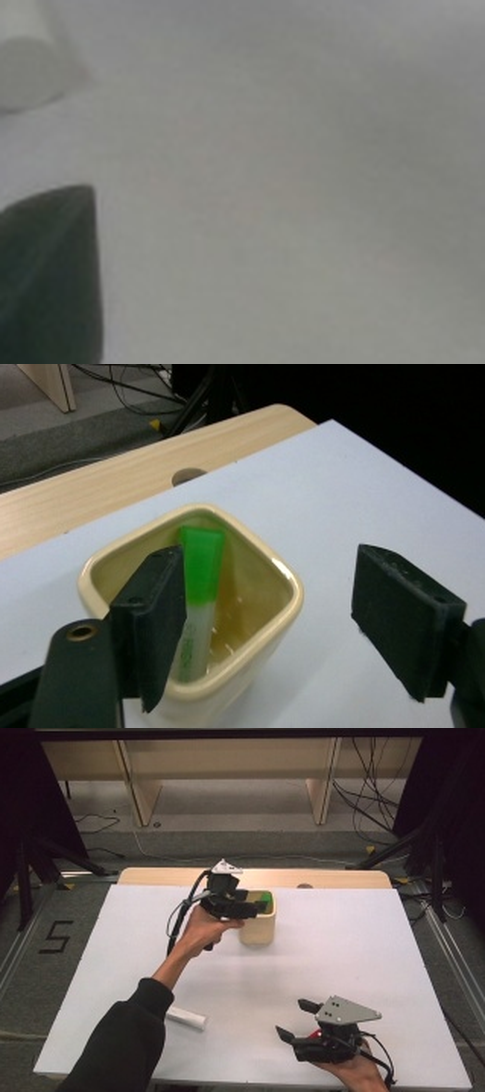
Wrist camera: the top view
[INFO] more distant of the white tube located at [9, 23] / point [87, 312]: the white tube located at [9, 23]
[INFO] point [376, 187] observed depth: 0.217 m
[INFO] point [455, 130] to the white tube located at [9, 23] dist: 0.143 m
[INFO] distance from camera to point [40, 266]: 0.081 m
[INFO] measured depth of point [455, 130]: 0.230 m
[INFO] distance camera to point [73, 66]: 0.269 m
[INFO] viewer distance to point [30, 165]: 0.236 m
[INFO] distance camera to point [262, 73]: 0.257 m
